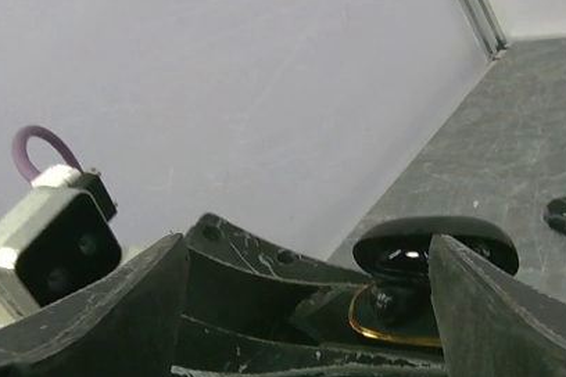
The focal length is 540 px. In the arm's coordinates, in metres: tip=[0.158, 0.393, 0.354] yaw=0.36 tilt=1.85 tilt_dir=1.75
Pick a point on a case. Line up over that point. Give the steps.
Case: pixel (408, 318)
Where the gripper would land: (390, 349)
Gap right in the image ≈ 0.009 m
Gap up in the image ≈ 0.006 m
Image right, in the arm's axes = (cos(yaw), sin(yaw)) = (cos(0.36), sin(0.36)) = (0.936, 0.352)
Image up, in the arm's axes = (-sin(yaw), cos(yaw)) = (-0.352, 0.936)
Move = gap right × image right + gap up × image up = 0.009 × (0.936, 0.352) + 0.006 × (-0.352, 0.936) = (0.006, 0.009) m
Target = tip + move = (0.158, 0.393) + (0.006, 0.009) = (0.164, 0.402) m
Distance to move = √(0.006² + 0.009²) = 0.011 m
Lined up to begin with (within 0.02 m)? 0.011 < 0.02, so yes
